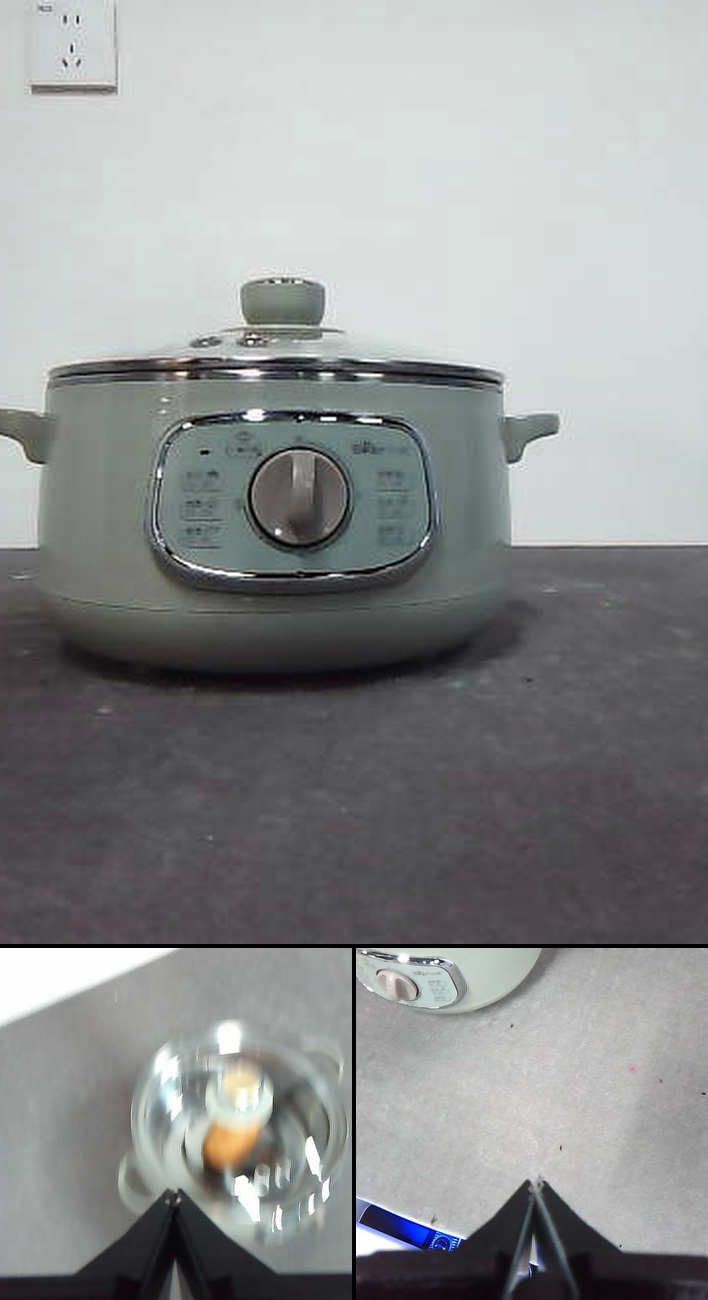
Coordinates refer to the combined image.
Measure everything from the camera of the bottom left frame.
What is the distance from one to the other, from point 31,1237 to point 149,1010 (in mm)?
426

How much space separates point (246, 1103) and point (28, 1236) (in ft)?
1.17

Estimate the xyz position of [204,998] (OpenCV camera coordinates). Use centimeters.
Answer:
(5.2, -22.9, 69.2)

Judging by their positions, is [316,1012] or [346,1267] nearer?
[346,1267]

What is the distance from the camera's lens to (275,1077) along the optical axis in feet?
1.55

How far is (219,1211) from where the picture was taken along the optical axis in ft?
1.26

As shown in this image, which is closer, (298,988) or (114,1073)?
(114,1073)

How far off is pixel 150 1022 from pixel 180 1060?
245 mm

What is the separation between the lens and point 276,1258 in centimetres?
48.3

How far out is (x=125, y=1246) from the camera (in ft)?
0.29

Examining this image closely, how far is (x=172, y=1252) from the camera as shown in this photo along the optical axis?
117mm

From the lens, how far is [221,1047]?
0.47m

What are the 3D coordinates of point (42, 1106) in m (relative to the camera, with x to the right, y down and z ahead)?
(-0.216, -0.028, 0.615)

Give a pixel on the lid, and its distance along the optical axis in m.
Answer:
(233, 1126), 0.383 m

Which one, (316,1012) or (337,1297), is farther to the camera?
(316,1012)

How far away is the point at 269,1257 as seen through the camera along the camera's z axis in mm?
484

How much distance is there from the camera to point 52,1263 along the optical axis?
501mm

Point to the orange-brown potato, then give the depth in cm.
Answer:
(230, 1144), 43.9 cm

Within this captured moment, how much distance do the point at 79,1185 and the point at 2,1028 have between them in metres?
0.35
